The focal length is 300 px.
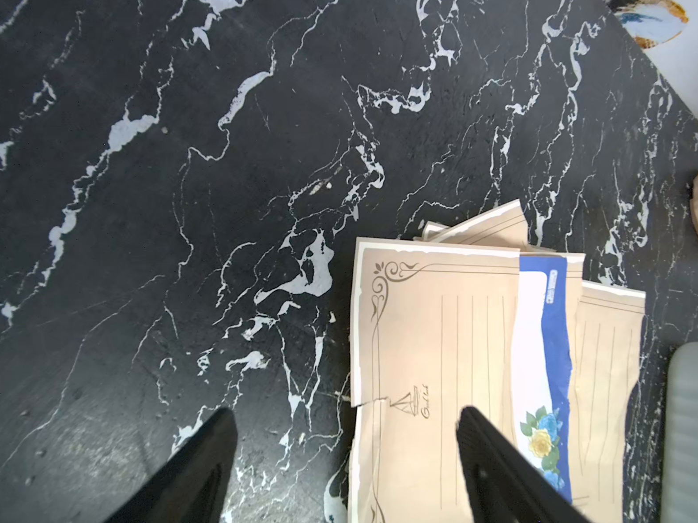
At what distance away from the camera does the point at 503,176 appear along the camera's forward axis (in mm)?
250

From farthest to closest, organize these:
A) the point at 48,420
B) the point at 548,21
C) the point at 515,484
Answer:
the point at 548,21 → the point at 48,420 → the point at 515,484

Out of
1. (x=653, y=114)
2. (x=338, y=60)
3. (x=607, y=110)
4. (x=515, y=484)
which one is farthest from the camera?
(x=653, y=114)

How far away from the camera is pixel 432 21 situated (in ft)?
0.774

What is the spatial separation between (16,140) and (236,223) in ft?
0.346

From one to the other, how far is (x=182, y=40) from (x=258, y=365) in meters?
0.182

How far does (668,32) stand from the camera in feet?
1.119

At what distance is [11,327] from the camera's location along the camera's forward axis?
0.136m

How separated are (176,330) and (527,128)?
0.310 m

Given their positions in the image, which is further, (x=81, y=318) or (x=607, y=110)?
(x=607, y=110)

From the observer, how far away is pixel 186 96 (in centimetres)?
16.9

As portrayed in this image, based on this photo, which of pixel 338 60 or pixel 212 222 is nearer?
pixel 212 222

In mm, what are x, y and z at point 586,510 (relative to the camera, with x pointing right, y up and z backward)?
(177, -174, -223)

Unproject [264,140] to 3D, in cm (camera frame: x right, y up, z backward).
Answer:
(-5.2, 7.1, -18.2)

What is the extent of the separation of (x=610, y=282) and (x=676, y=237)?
0.435ft

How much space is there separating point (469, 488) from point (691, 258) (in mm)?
439

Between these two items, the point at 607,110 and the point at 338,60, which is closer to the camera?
the point at 338,60

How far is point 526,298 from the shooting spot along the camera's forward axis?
0.694 ft

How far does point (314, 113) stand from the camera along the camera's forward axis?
195 millimetres

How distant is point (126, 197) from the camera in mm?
155

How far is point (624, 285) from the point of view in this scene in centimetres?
29.4

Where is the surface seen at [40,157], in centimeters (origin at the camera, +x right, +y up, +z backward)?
(-15.2, 4.8, -14.4)

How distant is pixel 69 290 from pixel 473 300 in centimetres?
22.7
